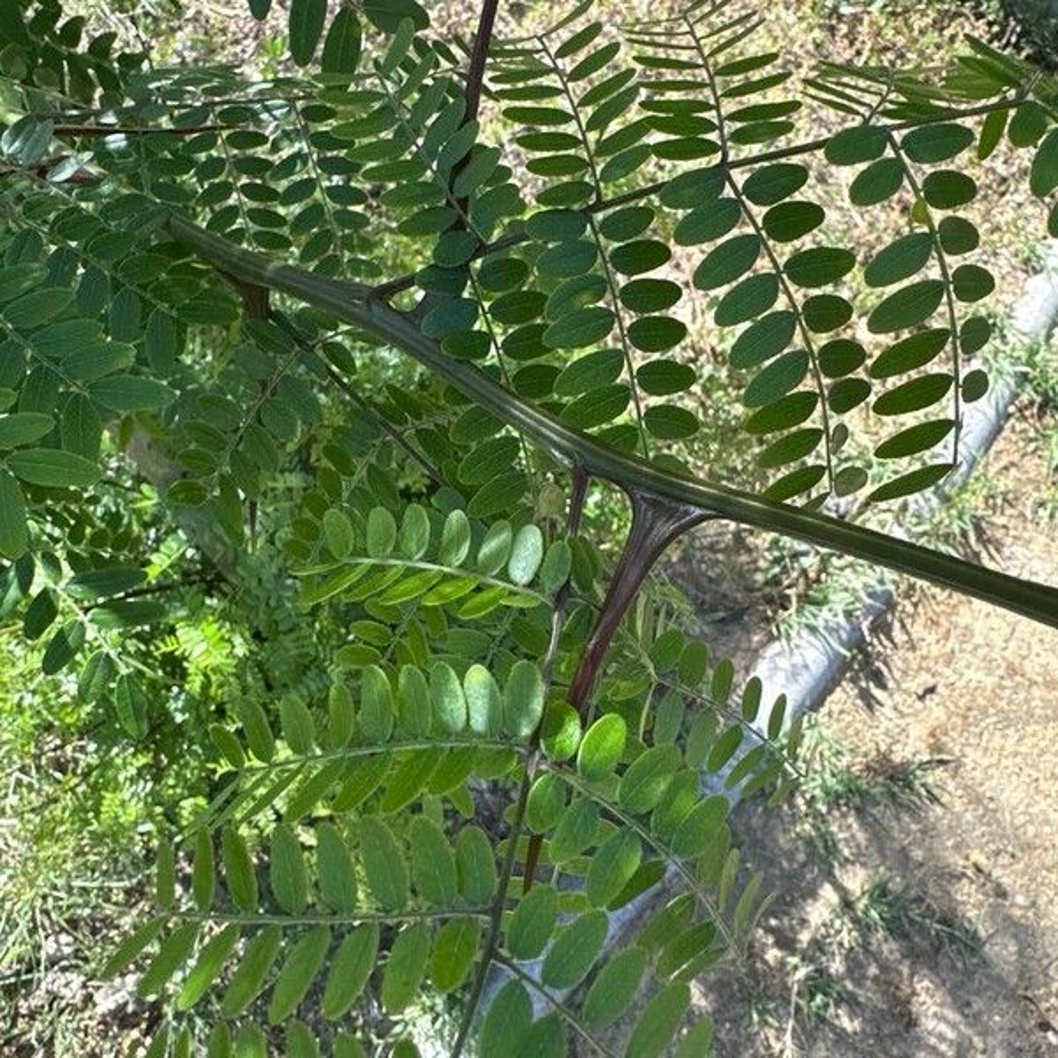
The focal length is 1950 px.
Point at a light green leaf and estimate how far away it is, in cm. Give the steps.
Pixel: (350, 970)
Edge pixels: (330, 1018), (372, 923)
Size in pixels = √((372 − 330)² + (1018 − 923)²) = 104 px
Actual size ≈ 2.4 cm
Depth = focal length × actual size ÷ size in pixels = 1950 × 2.4 ÷ 104 = 45.0 cm
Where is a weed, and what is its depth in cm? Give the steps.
Pixel: (856, 787)
Edge pixels: (799, 796), (947, 762)
Size in pixels = √((947 − 799)² + (796 − 762)²) = 152 px
Actual size ≈ 10.4 cm
Depth = focal length × actual size ÷ size in pixels = 1950 × 10.4 ÷ 152 = 133.4 cm
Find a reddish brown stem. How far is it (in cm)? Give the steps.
Pixel: (618, 602)
Edge pixels: (522, 887), (663, 499)
Size in pixels = √((663 − 522)² + (887 − 499)²) = 413 px
Actual size ≈ 10.4 cm
Depth = focal length × actual size ÷ size in pixels = 1950 × 10.4 ÷ 413 = 49.1 cm
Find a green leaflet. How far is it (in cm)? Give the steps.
Pixel: (298, 972)
Edge pixels: (272, 1023), (323, 926)
Size in pixels = √((323 − 272)² + (1023 − 926)²) = 110 px
Actual size ≈ 2.5 cm
Depth = focal length × actual size ÷ size in pixels = 1950 × 2.5 ÷ 110 = 44.3 cm
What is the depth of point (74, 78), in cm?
73.3
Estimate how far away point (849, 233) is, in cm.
147.0
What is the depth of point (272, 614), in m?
1.12
